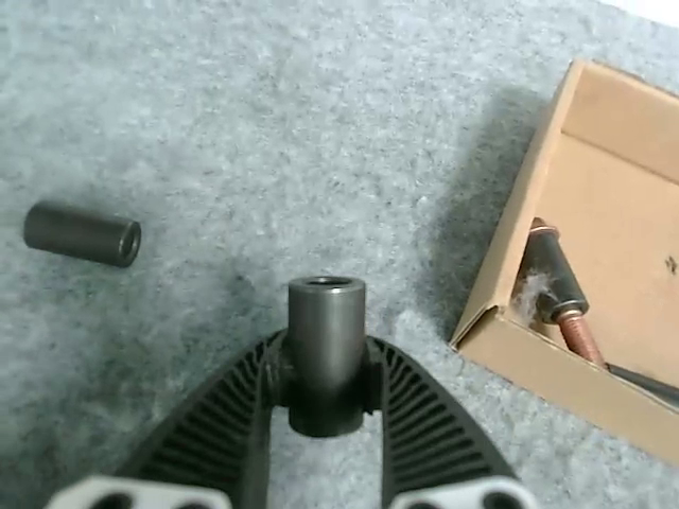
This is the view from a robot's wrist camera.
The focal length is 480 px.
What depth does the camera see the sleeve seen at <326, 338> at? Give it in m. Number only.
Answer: 0.107
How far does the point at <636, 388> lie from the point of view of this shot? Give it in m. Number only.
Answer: 0.142
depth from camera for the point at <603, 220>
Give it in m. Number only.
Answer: 0.227
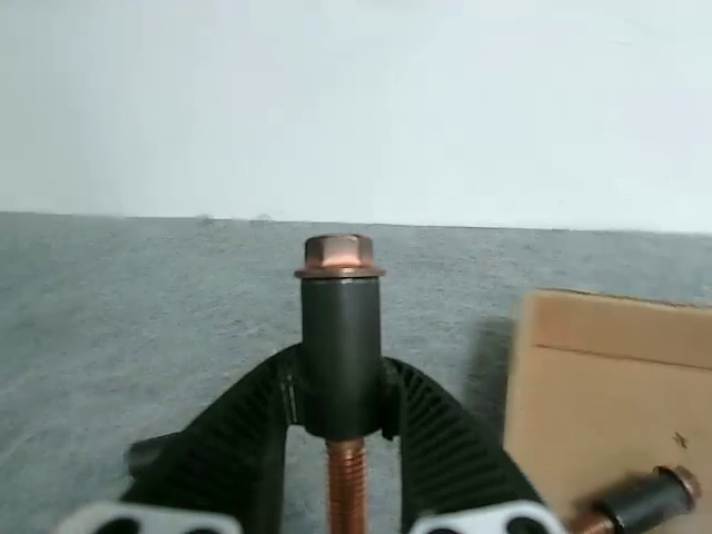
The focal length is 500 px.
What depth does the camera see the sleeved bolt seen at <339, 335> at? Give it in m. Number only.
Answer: 0.111
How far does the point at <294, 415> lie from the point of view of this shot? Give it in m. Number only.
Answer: 0.115
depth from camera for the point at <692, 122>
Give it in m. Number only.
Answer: 0.386
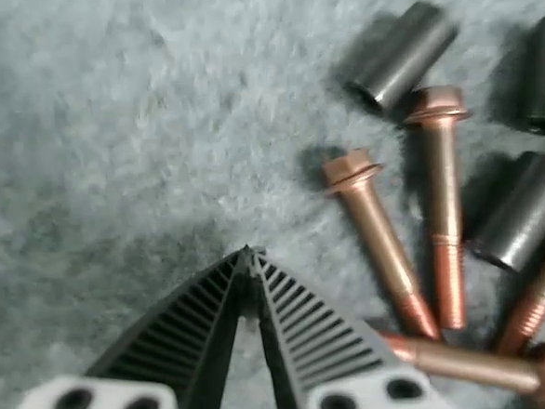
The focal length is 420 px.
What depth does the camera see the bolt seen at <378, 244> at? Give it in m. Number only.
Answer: 0.129
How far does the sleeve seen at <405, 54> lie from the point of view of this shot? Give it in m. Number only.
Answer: 0.126
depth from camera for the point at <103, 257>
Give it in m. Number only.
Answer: 0.143
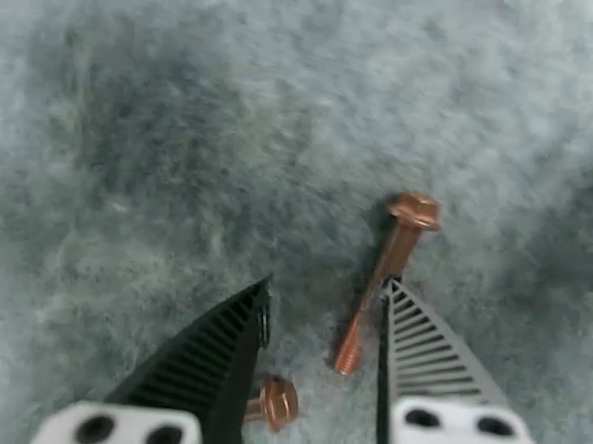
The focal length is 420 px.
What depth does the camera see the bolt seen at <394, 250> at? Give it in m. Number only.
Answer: 0.144
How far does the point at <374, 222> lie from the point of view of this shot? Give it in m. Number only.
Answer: 0.150
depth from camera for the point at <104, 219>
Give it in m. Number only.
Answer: 0.164
